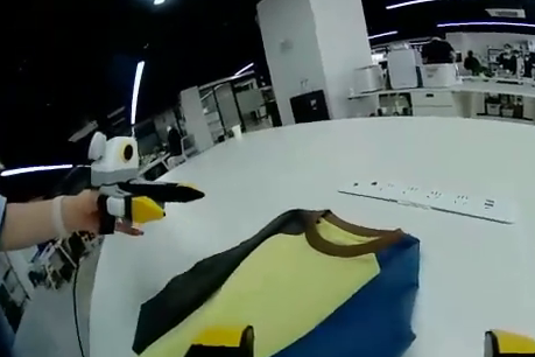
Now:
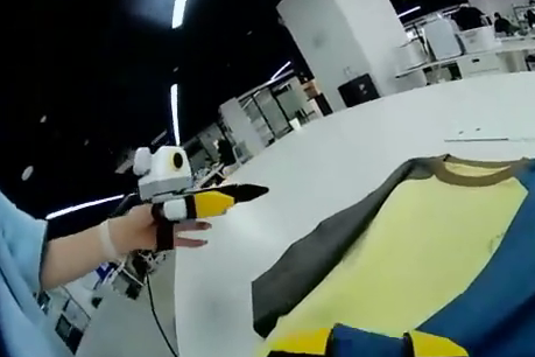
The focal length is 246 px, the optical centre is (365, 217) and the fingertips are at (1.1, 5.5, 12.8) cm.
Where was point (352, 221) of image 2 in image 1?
[219, 268]
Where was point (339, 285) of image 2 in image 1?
[187, 331]
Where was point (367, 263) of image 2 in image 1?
[212, 316]
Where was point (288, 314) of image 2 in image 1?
[150, 346]
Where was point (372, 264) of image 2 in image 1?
[214, 318]
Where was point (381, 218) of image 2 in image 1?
[238, 273]
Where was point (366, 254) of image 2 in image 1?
[214, 307]
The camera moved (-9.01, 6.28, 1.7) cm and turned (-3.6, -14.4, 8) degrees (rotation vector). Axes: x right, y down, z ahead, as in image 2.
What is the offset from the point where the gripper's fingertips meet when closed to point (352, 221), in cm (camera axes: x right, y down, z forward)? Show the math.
Match in image 1: (219, 268)
Lens distortion: too large to triangulate
Depth ≈ 30.1 cm
Right of the camera = (x − centre x) × depth ÷ focal length = (352 − 365) × 30.1 ÷ 246 = -1.6 cm
Down from the camera = (y − centre y) × depth ÷ focal length = (221 − 217) × 30.1 ÷ 246 = 0.5 cm
From the fingertips = (right, down, depth) − fingertips = (-1.6, 0.5, 30.1) − (1.1, 5.5, 12.8) = (-2.7, -5.0, 17.3) cm
Between the fingers? no
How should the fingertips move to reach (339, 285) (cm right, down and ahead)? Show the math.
Match in image 1: (187, 331)
Lens distortion: too large to triangulate
Depth ≈ 21.2 cm
Right of the camera ≈ -2.3 cm
Down from the camera ≈ 6.0 cm
From the fingertips = (right, down, depth) − fingertips = (-2.3, 6.0, 21.2) − (1.1, 5.5, 12.8) = (-3.4, 0.5, 8.4) cm
Between the fingers? no
